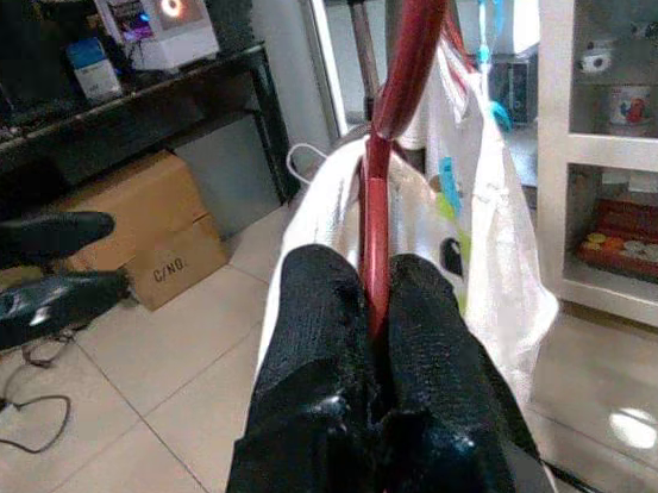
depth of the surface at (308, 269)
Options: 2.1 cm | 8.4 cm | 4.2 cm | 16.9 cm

8.4 cm

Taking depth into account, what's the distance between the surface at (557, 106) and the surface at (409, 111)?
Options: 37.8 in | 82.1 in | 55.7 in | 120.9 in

37.8 in

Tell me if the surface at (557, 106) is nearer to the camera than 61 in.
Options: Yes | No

Yes

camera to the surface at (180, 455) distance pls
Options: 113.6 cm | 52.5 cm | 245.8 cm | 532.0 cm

113.6 cm

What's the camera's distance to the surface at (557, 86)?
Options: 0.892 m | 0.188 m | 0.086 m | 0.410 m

0.892 m

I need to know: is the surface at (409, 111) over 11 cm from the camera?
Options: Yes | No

No

